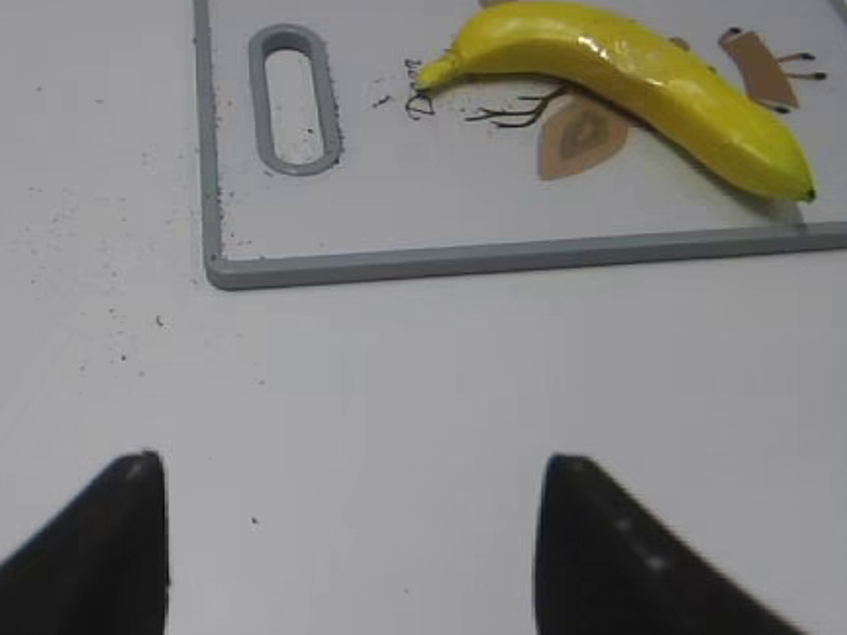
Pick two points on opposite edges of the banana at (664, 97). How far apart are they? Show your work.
Real size: about 16.3 cm
Edge pixels: (459, 33), (792, 137)
Size in pixels = sqrt((792 - 459)^2 + (137 - 33)^2) = 349 px
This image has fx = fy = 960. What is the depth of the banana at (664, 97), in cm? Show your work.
Depth = focal length * real size / size in pixels = 960 * 16.3 / 349 = 44.8 cm
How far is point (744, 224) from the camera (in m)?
0.436
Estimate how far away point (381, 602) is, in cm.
33.3
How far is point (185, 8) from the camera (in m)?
0.544
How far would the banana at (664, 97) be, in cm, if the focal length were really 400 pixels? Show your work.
Depth = focal length * real size / size in pixels = 400 * 16.3 / 349 = 18.7 cm
